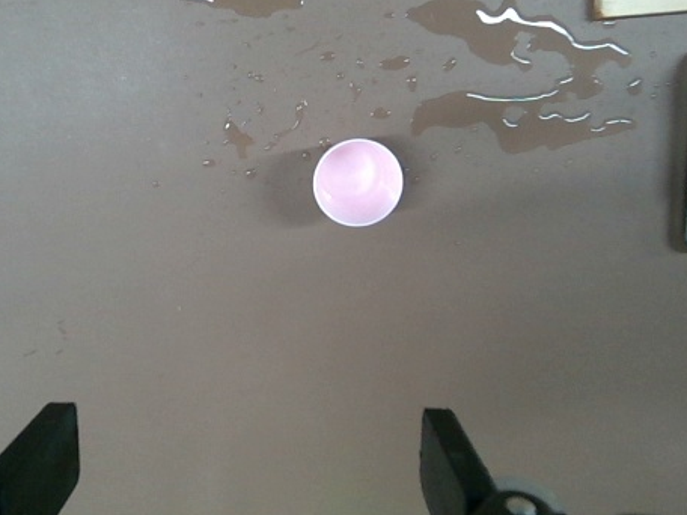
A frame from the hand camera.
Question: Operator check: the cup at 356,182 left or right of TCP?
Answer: right

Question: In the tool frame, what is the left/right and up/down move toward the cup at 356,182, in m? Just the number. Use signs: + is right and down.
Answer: 0.077, -0.062

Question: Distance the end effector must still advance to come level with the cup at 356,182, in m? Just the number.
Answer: 0.423

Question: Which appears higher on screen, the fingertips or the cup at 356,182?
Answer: the cup at 356,182

